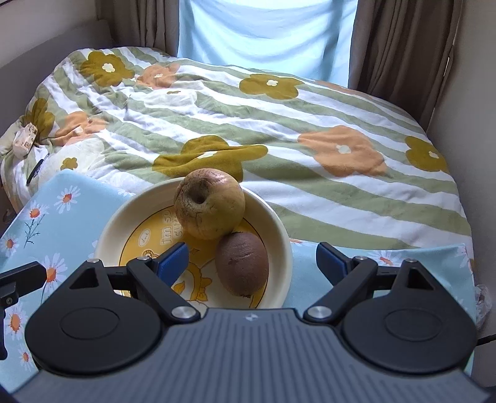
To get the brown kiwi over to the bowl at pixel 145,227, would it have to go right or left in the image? Left.
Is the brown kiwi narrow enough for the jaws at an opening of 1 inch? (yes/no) No.
